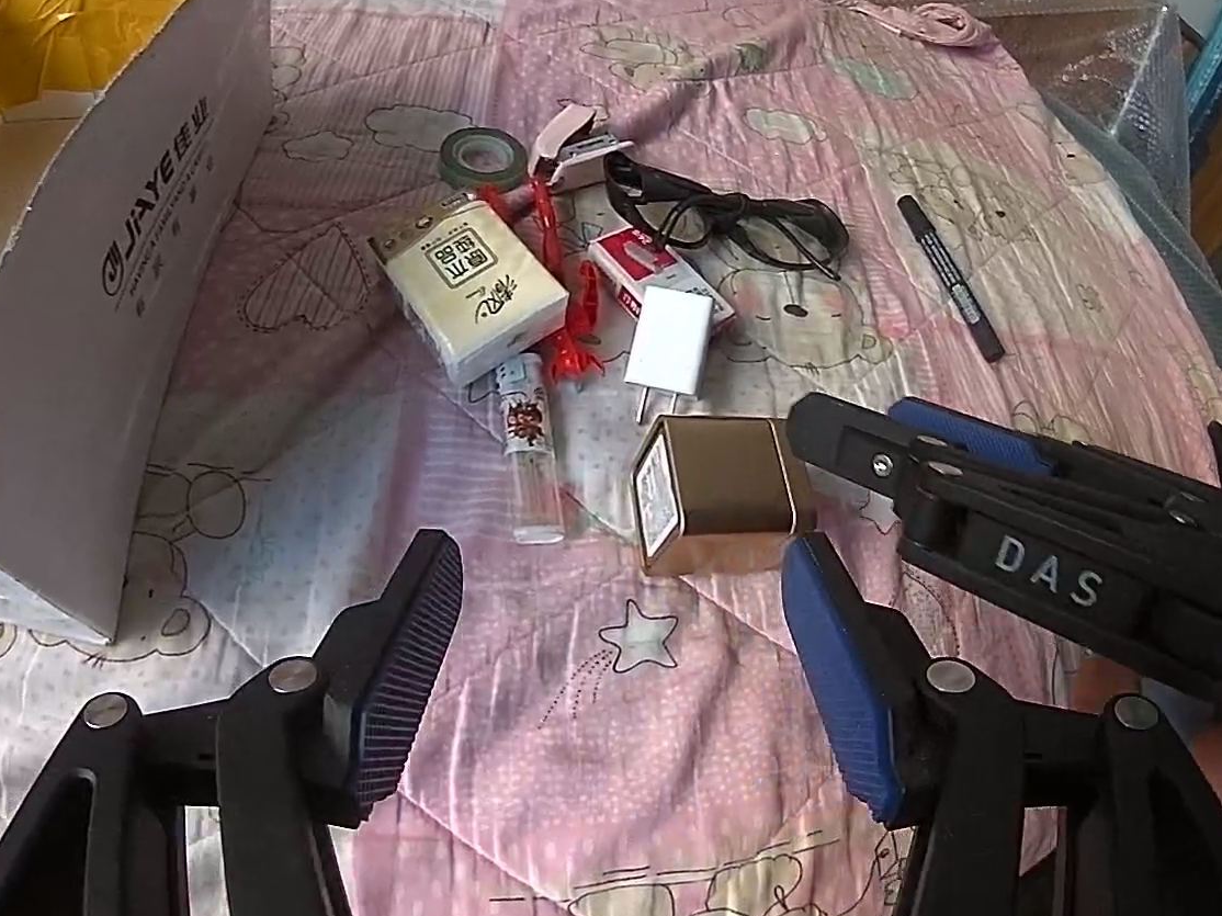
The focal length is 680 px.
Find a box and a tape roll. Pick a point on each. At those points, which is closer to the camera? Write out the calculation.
Box: pixel (721, 488), depth ≈ 22.2 cm
Tape roll: pixel (477, 157), depth ≈ 35.4 cm
Compare the depths: 22.2 < 35.4
Answer: box
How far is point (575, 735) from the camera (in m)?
0.204
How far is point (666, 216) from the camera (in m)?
0.364
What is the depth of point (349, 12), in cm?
43.1
